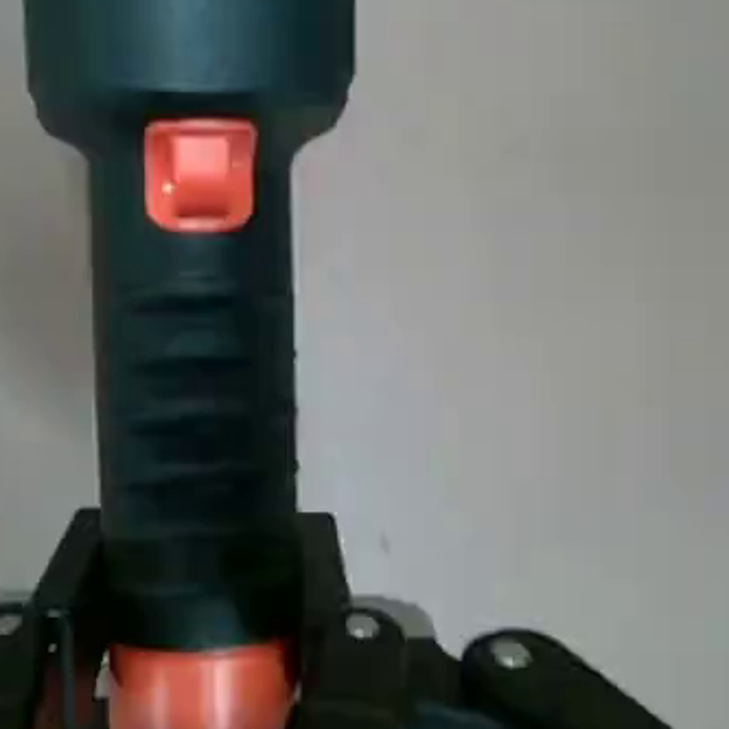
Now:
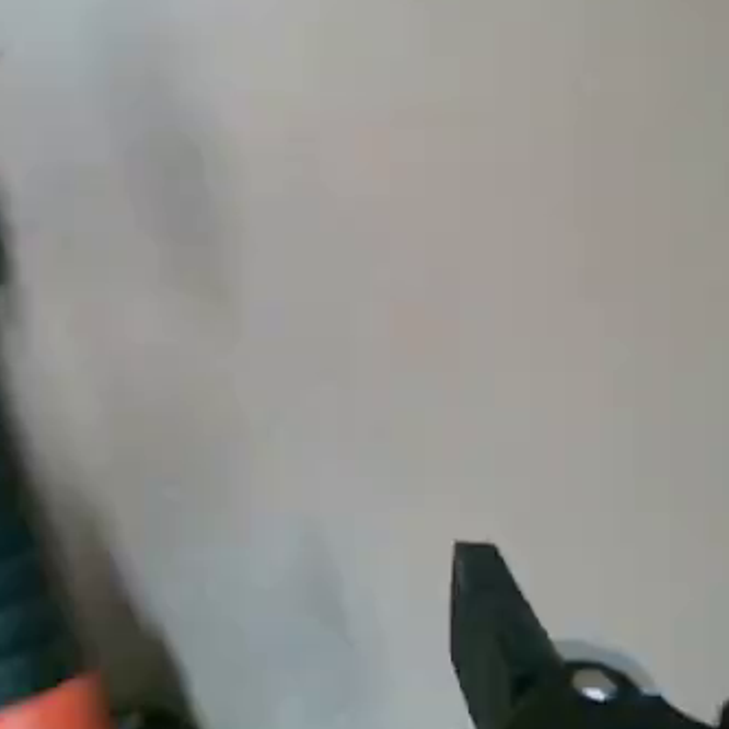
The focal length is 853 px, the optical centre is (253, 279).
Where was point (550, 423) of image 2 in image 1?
[582, 143]
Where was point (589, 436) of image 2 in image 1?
[616, 165]
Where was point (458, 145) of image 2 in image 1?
out of view
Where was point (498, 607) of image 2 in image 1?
on the gripper
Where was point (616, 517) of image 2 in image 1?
[619, 245]
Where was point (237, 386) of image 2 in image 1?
hidden
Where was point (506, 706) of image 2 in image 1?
on the gripper
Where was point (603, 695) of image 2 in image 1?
on the gripper
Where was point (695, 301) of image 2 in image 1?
out of view
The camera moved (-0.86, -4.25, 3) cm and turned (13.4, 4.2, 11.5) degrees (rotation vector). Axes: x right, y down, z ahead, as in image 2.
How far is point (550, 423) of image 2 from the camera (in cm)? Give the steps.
In image 1: (582, 143)
Lens distortion: small
With the camera's turn undone = (582, 143) rotated by (-13.4, -4.2, -11.5) degrees = (495, 289)
Disparity in y = 289 - 423 = -134 px
Pixels from centre = 289 - 279 = 10 px
Depth = (focal length × move down - pixels from centre × move ahead) / disparity = (853 × (-4.25) - 10 × 3) / (-134) = (-3625.25 - 30) / (-134) = -3655.25 / (-134) = 27.3 cm
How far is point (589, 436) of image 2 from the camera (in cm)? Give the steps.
In image 1: (616, 165)
Lens distortion: small
With the camera's turn undone = (616, 165) rotated by (-13.4, -4.2, -11.5) degrees = (531, 303)
Disparity in y = 303 - 436 = -133 px
Pixels from centre = 303 - 279 = 24 px
Depth = (focal length × move down - pixels from centre × move ahead) / disparity = (853 × (-4.25) - 24 × 3) / (-133) = (-3625.25 - 72) / (-133) = -3697.25 / (-133) = 27.8 cm
